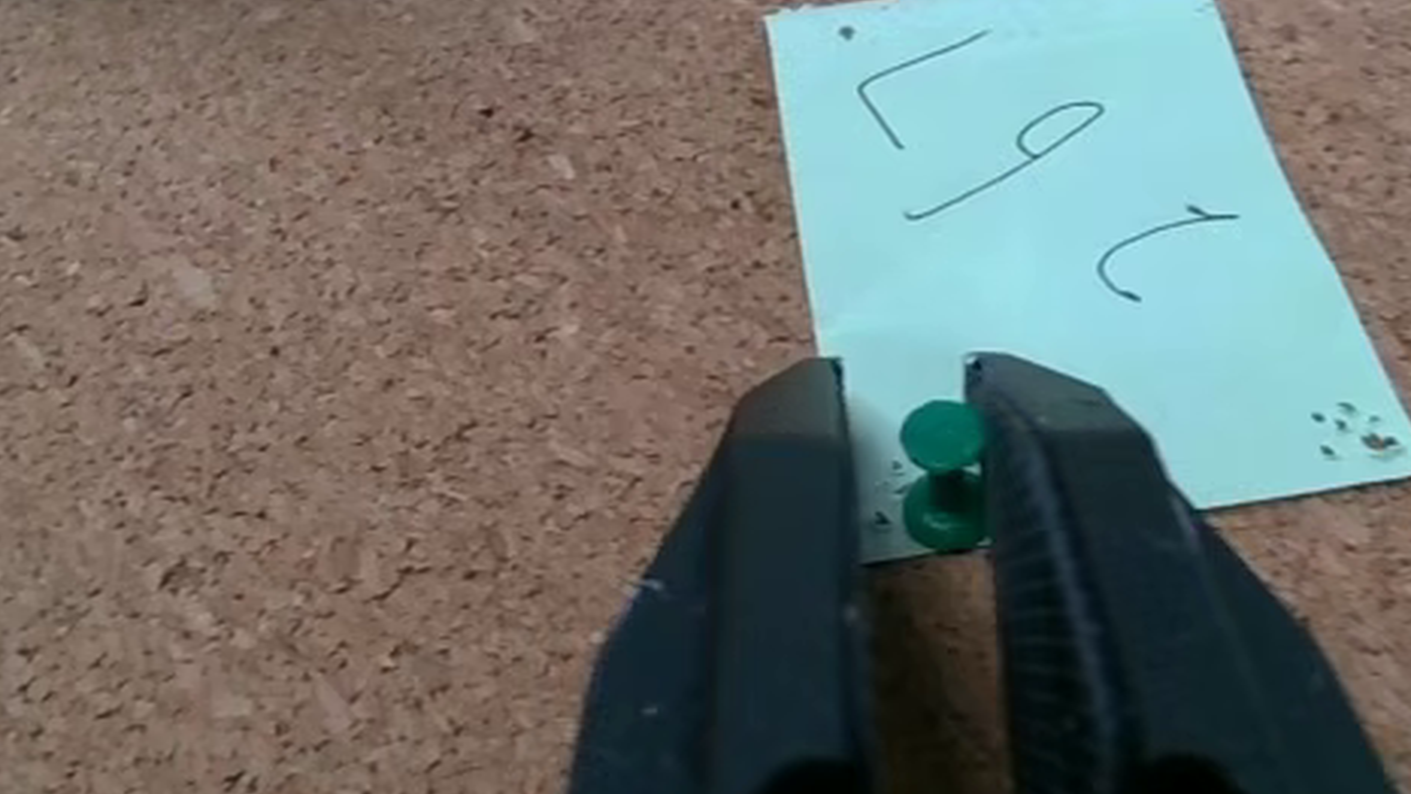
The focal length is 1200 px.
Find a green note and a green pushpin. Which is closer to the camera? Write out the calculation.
Green note: at (1076, 231), depth ≈ 12.2 cm
Green pushpin: at (940, 468), depth ≈ 9.7 cm
Depths: 9.7 < 12.2
Closer to the camera: green pushpin
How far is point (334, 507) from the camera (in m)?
0.109
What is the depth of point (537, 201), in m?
0.132
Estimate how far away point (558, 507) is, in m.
0.108
